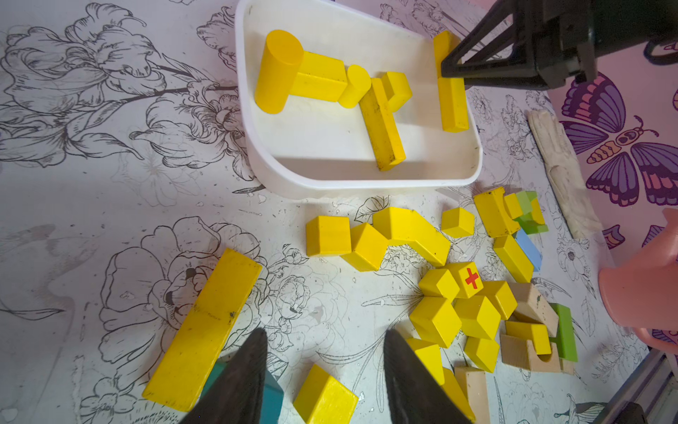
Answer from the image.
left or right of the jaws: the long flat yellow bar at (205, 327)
It's left for the long flat yellow bar at (205, 327).

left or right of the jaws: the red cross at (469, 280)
It's right for the red cross at (469, 280).

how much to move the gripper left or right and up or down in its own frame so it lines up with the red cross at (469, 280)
Aligning the claw with the red cross at (469, 280) in the end effector's frame takes 14.9 cm to the right and 8.8 cm down.

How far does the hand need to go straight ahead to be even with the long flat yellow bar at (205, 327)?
I'd say 4.4 cm.

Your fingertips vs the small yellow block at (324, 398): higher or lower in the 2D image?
In the 2D image, the fingertips appear higher than the small yellow block at (324, 398).

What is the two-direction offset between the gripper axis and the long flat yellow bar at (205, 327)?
To center the long flat yellow bar at (205, 327) on the tool axis, the gripper moves 8.0 cm to the left and 4.8 cm down.

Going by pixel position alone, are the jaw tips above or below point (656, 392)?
The jaw tips appear above point (656, 392) in the picture.

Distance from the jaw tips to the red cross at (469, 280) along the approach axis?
The red cross at (469, 280): 12.8 cm.

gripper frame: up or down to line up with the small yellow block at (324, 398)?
For pointing at the small yellow block at (324, 398), the required vertical shift in the gripper's frame is down.

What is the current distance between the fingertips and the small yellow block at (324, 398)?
Approximately 9.8 cm.

